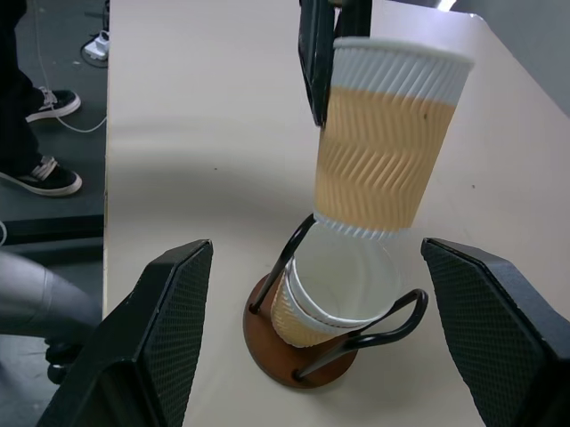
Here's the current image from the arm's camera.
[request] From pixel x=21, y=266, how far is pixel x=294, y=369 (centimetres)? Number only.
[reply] 40.5
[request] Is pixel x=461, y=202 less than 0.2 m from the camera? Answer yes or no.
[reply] No
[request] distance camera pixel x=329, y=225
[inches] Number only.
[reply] 6.7
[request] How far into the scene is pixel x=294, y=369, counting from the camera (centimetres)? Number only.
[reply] 28.5
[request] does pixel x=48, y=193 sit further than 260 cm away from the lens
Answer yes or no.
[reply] No
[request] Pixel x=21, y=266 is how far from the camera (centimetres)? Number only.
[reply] 46.8
